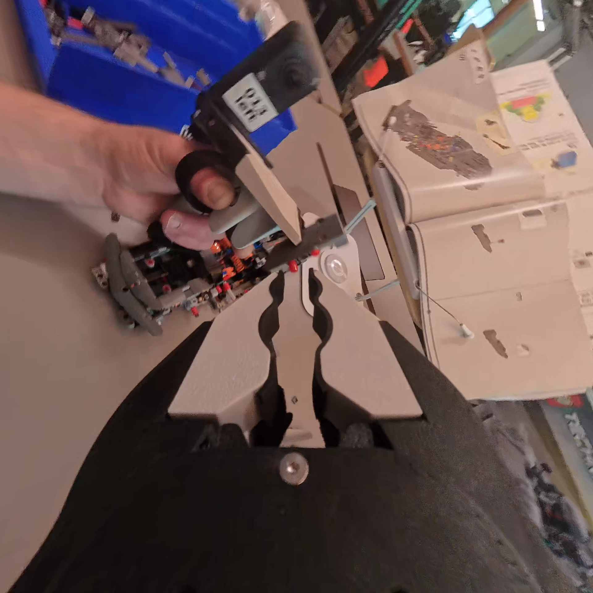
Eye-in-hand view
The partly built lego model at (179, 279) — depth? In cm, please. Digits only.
28.0
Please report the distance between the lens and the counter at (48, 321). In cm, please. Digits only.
22.8
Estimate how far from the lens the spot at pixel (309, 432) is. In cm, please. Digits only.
35.7
